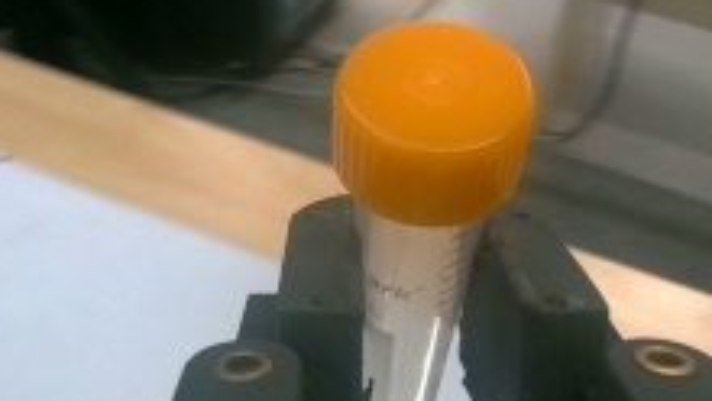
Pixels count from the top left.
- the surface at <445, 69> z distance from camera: 0.07 m
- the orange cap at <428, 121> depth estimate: 0.07 m
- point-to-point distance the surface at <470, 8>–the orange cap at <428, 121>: 2.12 m
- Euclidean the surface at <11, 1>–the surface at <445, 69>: 1.58 m
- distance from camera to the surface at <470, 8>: 2.09 m
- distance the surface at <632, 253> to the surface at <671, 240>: 0.10 m
